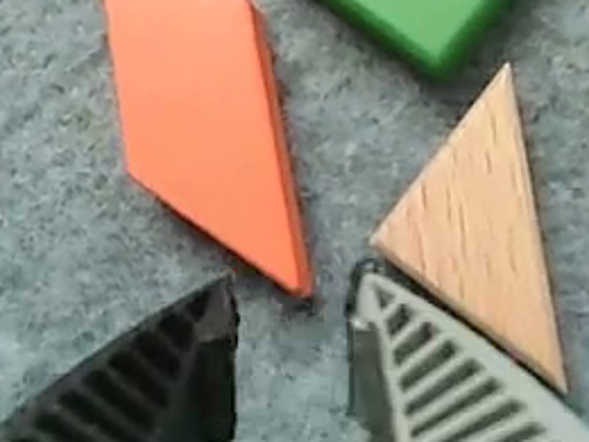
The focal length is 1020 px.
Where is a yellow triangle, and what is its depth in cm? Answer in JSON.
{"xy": [463, 232], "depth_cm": 15.0}
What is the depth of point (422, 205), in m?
0.152
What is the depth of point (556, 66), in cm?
16.0
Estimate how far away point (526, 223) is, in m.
0.148
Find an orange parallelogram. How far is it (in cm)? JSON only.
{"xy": [207, 148], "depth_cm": 16.1}
